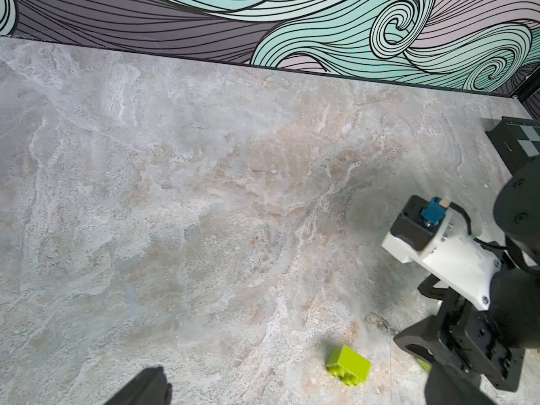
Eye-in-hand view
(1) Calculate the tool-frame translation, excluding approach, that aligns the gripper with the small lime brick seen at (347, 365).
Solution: right: 0.050 m / down: 0.146 m
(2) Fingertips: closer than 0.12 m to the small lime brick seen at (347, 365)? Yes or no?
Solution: no
